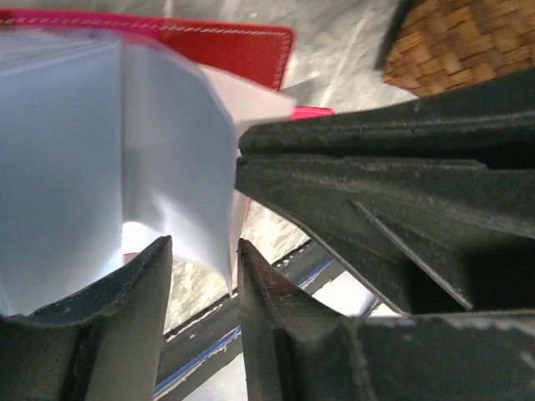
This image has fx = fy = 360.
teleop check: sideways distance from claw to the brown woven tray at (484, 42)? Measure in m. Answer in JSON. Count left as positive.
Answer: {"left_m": -0.151}
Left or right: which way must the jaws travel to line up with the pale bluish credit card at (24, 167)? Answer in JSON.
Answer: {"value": "left"}
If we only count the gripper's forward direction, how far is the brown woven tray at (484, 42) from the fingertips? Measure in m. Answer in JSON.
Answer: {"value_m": 0.113}
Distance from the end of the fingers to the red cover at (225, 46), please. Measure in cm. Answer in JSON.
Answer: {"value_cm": 8.4}
